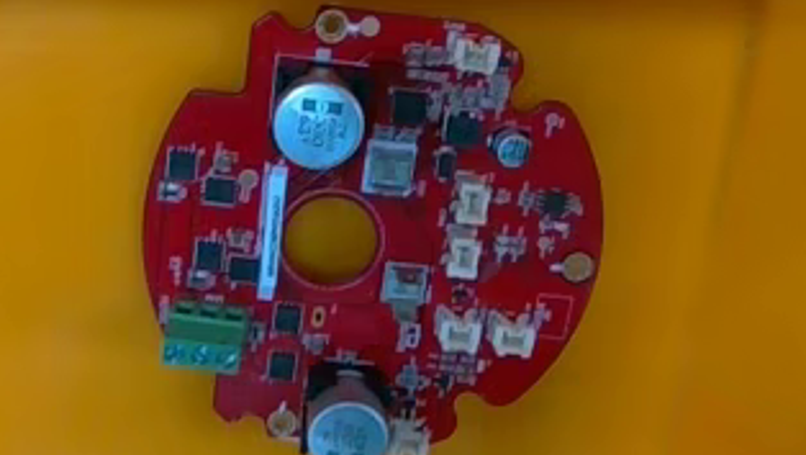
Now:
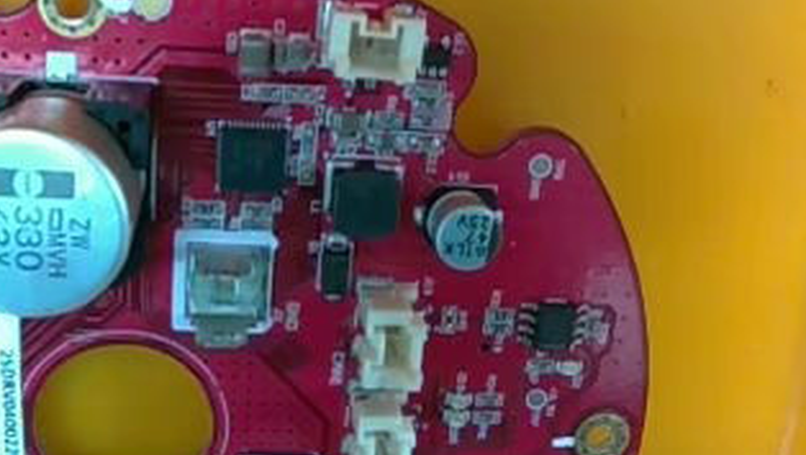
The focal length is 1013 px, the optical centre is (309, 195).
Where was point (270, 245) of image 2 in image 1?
[414, 150]
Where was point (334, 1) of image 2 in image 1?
[457, 32]
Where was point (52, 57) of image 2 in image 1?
[319, 51]
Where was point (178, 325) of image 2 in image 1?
[364, 188]
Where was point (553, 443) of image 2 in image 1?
[550, 267]
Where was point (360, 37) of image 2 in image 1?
[469, 50]
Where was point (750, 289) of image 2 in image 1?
[668, 200]
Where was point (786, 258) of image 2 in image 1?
[690, 184]
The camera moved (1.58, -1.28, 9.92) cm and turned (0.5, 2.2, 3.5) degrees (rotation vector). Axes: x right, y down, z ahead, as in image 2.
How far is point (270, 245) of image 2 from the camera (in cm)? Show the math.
In image 1: (414, 150)
Lens distortion: small
With the camera's turn undone = (414, 150) rotated by (-0.5, -2.2, -3.5) degrees = (372, 154)
Parallax in x = 372 - 270 = 102 px
Pixels from centre = 372 - 309 = 63 px
Depth = (focal length * move right - pixels from centre * move ahead) / parallax = (1013 * 1.58 - 63 * 9.92) / 102 = (1600.54 - 624.96) / 102 = 975.58 / 102 = 9.6 cm
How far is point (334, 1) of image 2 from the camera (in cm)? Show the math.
In image 1: (457, 32)
Lens distortion: small
With the camera's turn undone = (457, 32) rotated by (-0.5, -2.2, -3.5) degrees = (407, 34)
Parallax in x = 407 - 334 = 73 px
Pixels from centre = 407 - 309 = 98 px
Depth = (focal length * move right - pixels from centre * move ahead) / parallax = (1013 * 1.58 - 98 * 9.92) / 73 = (1600.54 - 972.16) / 73 = 628.38 / 73 = 8.6 cm
